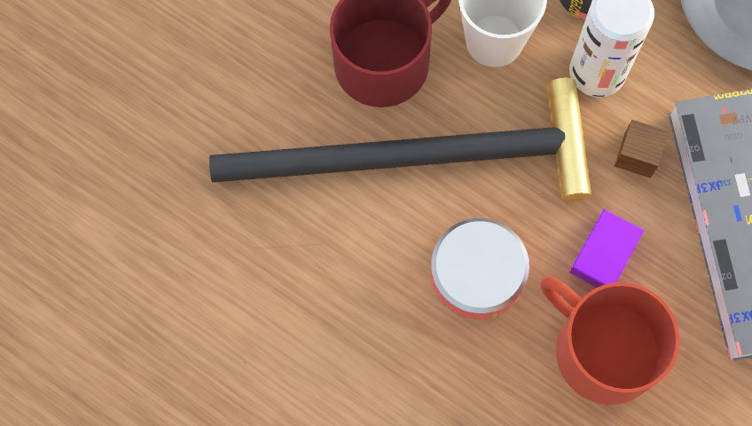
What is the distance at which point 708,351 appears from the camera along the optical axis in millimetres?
1072

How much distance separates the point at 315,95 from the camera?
1.14 meters

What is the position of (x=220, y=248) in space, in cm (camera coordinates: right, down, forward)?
(-14.0, 3.2, 110.4)

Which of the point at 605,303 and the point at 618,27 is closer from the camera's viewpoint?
the point at 618,27

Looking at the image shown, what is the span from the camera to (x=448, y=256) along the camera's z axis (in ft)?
3.49

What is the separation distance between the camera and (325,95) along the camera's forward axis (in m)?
1.14

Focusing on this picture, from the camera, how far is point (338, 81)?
3.757 ft

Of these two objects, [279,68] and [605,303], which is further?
[279,68]

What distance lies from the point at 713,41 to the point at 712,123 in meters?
0.09

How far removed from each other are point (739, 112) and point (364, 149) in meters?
0.34

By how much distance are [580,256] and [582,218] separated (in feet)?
0.15

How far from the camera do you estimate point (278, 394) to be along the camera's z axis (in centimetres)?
106.6

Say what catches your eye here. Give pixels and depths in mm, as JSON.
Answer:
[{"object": "cube", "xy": [641, 148], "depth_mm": 1088}, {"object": "block", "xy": [607, 250], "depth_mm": 1077}]

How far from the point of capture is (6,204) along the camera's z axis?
1118 millimetres

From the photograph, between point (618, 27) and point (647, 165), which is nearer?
point (618, 27)

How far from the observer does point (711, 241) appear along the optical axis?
106.9 centimetres

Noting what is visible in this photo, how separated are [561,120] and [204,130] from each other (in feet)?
1.07

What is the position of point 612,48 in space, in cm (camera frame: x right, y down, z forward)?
(19.8, -13.8, 103.1)
